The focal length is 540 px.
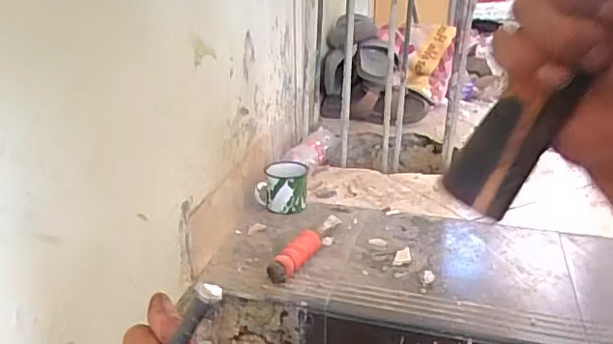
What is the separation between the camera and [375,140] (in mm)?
1344

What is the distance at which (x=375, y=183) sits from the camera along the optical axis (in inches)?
40.76

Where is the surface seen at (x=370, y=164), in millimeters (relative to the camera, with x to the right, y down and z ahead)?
(161, -18, 1364)

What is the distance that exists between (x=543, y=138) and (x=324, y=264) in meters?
0.534

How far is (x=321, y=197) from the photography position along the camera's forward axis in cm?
98.3

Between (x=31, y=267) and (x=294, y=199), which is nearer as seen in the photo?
(x=31, y=267)

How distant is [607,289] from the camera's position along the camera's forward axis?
72.2 cm

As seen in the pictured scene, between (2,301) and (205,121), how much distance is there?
36.9 centimetres

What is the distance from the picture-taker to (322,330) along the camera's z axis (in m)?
0.684

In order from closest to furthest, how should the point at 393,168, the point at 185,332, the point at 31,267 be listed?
the point at 185,332 < the point at 31,267 < the point at 393,168

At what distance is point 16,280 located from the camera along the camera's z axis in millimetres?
402

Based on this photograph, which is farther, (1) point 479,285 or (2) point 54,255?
(1) point 479,285

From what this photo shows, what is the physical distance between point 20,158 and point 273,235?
490mm

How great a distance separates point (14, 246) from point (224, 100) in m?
0.421

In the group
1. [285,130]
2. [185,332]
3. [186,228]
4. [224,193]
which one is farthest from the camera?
[285,130]

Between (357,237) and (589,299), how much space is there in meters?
0.323

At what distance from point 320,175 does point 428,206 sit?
234 millimetres

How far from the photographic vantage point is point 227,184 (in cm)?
85.2

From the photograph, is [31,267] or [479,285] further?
[479,285]

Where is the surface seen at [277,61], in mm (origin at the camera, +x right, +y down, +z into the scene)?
(-55, -213, 1047)

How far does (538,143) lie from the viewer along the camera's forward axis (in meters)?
0.257

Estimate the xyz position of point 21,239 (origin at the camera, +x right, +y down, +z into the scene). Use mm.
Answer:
(-212, 50, 405)

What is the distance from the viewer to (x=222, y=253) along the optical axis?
788 millimetres
